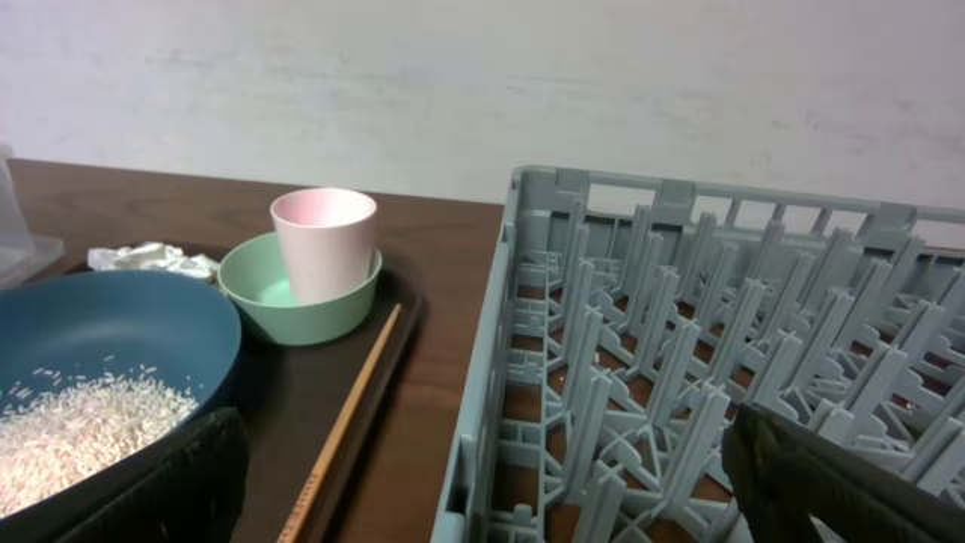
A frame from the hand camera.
If the robot picked up the rice at <85, 424>, which horizontal direction would it need to carry it to reach the small pink cup at <312, 251>?
(1) left
(2) right
=> 2
Going by the picture alone, is the small pink cup at <312, 251> up or down from the rice at <85, 424>? Choose one.
(1) up
(2) down
=> 1
Tell me if the mint-green bowl at <287, 323> is on the left or right side of the fingertips as seen in the image.
(1) right
(2) left
=> 2
Moving 80 mm along the pointing direction, do the gripper's fingertips overshoot the rice at <85, 424>?
(1) No
(2) Yes
=> 1
In the image, does the mint-green bowl at <287, 323> appear up or down from the rice at <85, 424>?
(1) up
(2) down
=> 1
Quick check: if the gripper pushes 300 mm straight ahead, do the fingertips stop short of the small pink cup at <312, 251>?
(1) Yes
(2) No
=> 2
